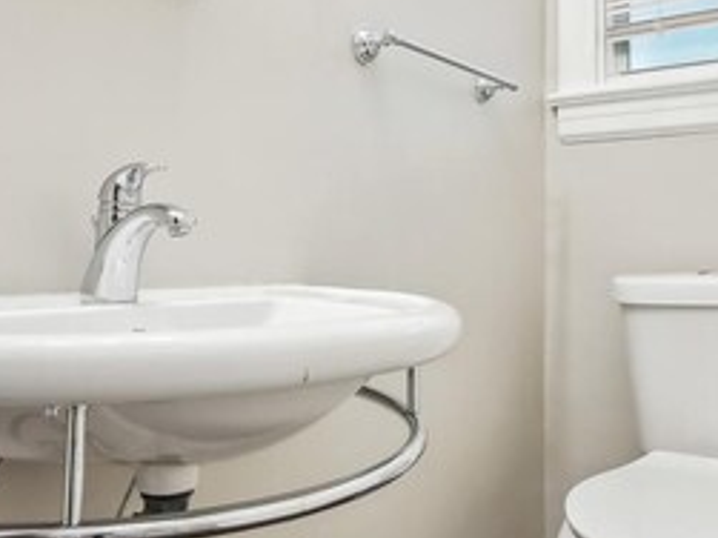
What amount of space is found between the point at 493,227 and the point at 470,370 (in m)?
0.30

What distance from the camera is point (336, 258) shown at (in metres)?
1.16

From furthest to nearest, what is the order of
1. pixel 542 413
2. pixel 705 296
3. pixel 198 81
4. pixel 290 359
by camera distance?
pixel 542 413, pixel 705 296, pixel 198 81, pixel 290 359

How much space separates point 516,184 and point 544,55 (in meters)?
0.35

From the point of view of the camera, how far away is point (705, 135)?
1613 millimetres

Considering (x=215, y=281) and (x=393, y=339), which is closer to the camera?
(x=393, y=339)

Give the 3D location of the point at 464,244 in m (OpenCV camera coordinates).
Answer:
(0.20, -0.05, 1.48)

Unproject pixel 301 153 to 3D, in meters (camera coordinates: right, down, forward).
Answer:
(-0.09, -0.17, 1.10)

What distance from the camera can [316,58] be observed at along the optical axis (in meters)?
1.13

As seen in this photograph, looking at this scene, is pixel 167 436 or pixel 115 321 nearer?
pixel 167 436

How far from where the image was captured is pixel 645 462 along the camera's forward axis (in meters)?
1.39

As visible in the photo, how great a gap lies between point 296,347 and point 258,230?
0.57m

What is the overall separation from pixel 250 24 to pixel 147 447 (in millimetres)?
667

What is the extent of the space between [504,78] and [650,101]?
0.32 meters

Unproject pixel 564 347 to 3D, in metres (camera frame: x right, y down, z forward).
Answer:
(0.47, 0.17, 1.77)

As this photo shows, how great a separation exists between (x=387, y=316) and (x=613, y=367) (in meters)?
1.25

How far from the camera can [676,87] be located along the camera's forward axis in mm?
1614

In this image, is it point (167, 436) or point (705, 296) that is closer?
point (167, 436)

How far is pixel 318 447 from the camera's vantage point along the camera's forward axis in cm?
114

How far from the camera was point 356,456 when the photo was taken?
47.7 inches

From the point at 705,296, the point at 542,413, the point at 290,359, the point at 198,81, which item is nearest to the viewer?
the point at 290,359

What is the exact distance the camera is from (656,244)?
5.48 feet

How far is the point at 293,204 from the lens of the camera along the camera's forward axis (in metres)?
1.09
